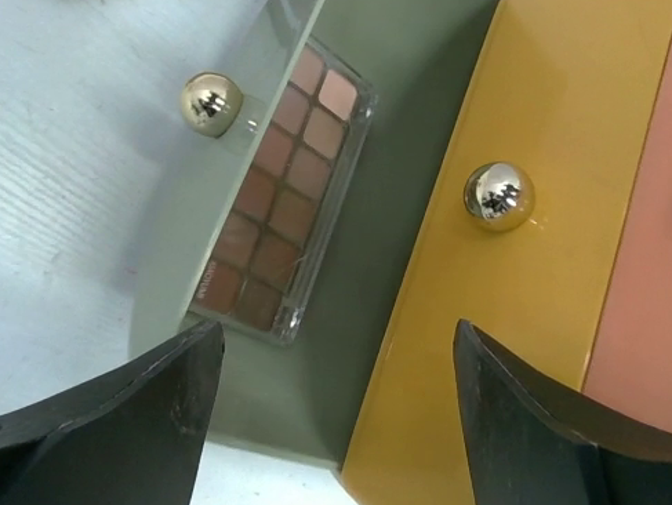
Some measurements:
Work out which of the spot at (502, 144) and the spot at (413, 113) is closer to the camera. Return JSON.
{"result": "spot at (502, 144)"}

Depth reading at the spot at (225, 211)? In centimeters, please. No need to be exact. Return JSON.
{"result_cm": 16}

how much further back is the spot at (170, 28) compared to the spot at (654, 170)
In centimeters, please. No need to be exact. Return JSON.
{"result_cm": 10}

